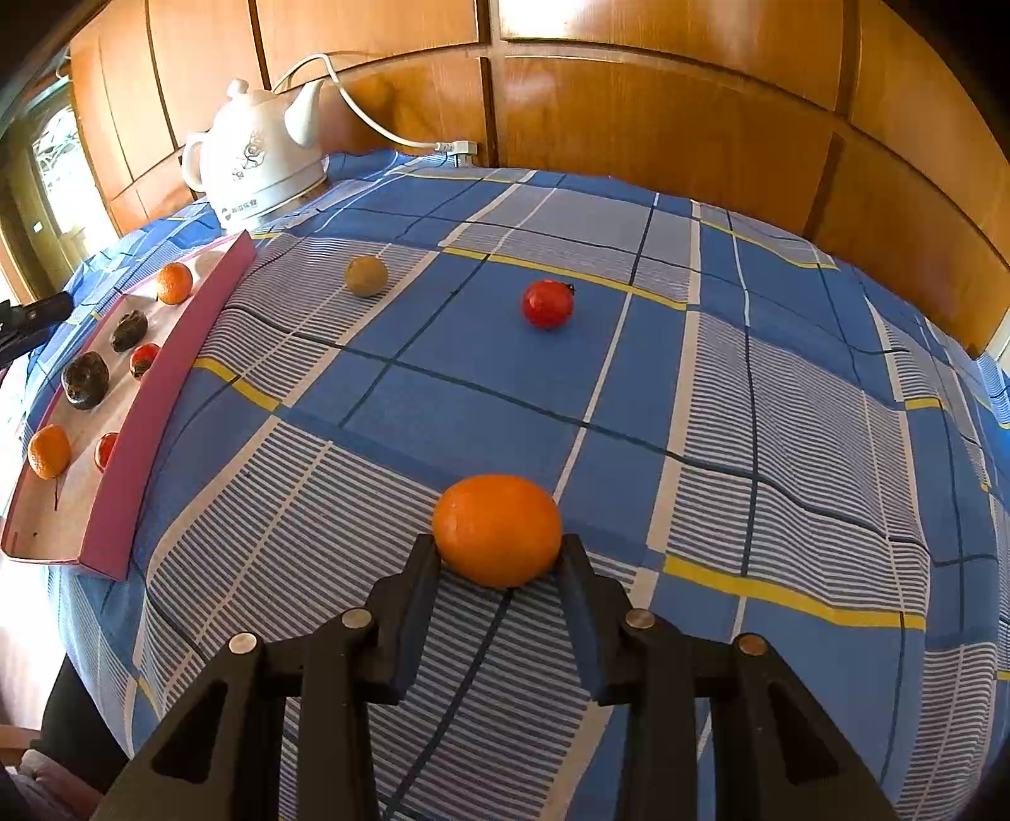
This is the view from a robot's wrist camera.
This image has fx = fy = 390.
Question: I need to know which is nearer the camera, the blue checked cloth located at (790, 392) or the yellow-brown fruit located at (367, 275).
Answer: blue checked cloth

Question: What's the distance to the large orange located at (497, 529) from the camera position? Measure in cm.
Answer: 10.6

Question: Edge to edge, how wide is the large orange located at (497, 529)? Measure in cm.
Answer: 3.9

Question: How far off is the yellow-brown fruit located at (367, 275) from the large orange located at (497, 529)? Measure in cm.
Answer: 17.1

